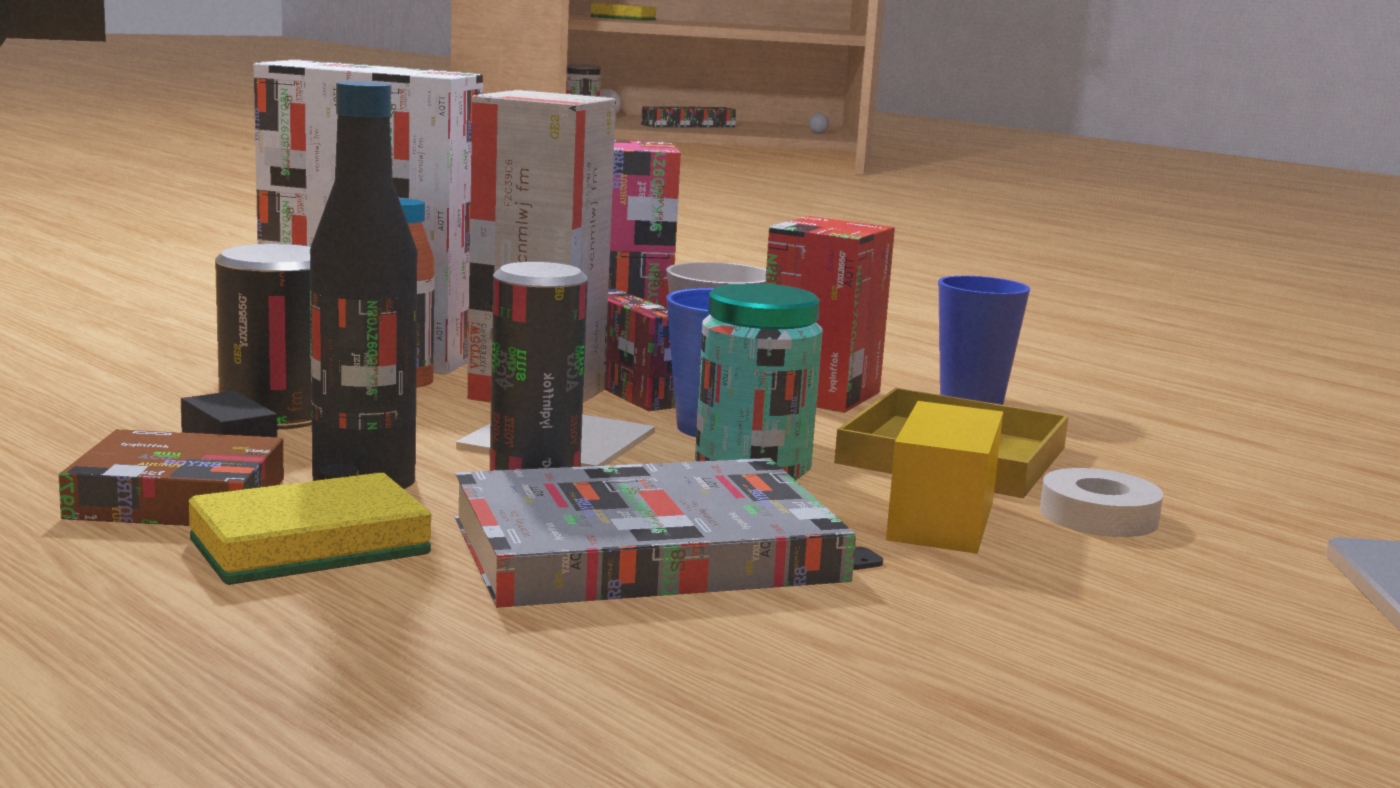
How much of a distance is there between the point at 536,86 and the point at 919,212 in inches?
30.42

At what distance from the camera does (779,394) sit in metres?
0.916

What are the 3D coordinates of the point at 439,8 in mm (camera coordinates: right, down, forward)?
(-857, -1268, 5025)

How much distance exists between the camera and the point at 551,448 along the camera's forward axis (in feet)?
2.844

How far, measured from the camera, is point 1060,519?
2.939ft

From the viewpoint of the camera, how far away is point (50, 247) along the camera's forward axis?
5.042ft

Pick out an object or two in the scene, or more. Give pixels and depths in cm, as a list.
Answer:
- sponge (307, 527): 75.9 cm
- cup (979, 335): 111.2 cm

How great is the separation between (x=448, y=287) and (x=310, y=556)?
0.401 metres

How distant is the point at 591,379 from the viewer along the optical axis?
110.1cm

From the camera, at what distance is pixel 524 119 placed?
3.351 ft

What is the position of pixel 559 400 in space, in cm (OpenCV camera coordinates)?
(-7.9, 0.4, 86.1)

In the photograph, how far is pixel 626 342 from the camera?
3.594ft

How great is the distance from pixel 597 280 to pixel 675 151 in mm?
144

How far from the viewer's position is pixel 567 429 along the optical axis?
870 mm

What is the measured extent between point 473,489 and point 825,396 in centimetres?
36.3

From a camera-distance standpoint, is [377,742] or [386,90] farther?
[386,90]

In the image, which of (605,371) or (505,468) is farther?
(605,371)

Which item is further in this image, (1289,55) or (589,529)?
(1289,55)
